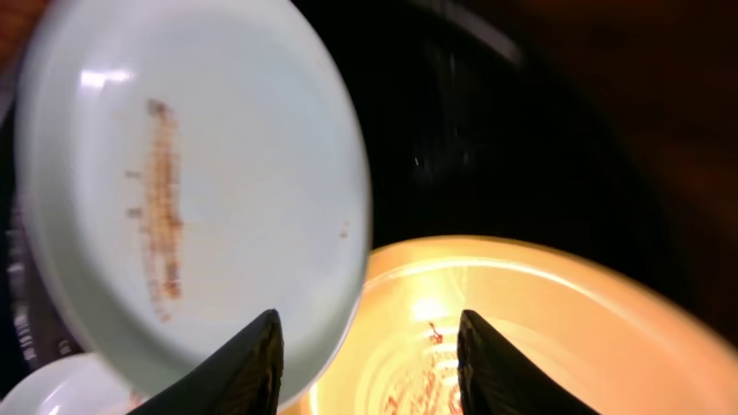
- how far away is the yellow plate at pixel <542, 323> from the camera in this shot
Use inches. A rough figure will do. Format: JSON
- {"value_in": 5}
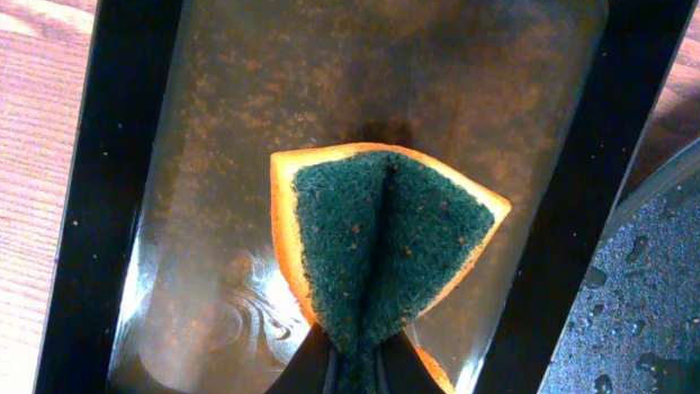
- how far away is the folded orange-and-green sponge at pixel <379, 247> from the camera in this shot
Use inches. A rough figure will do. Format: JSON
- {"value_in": 3}
